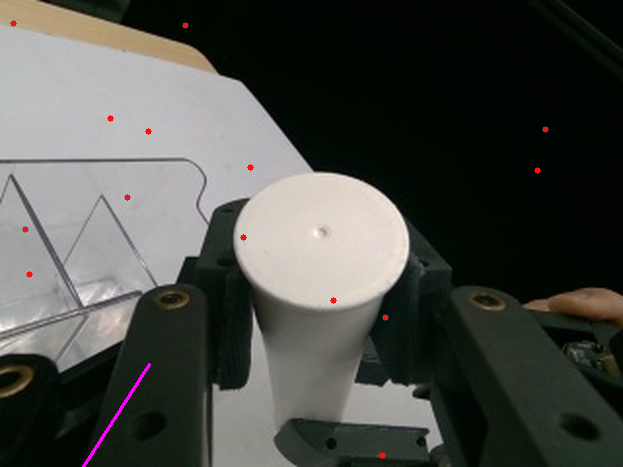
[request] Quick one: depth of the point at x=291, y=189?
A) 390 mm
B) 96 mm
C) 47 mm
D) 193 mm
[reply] B
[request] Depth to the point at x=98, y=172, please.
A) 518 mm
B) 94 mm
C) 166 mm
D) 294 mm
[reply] C
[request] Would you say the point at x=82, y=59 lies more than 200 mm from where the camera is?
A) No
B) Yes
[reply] B
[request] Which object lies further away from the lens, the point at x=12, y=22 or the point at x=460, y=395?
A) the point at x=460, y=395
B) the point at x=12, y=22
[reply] B
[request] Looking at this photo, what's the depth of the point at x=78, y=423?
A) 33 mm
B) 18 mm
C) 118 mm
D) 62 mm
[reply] D
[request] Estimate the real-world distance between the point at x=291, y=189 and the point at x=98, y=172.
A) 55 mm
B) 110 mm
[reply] B
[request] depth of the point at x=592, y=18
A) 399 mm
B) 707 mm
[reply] B
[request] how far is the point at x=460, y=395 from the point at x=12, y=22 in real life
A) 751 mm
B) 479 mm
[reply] B
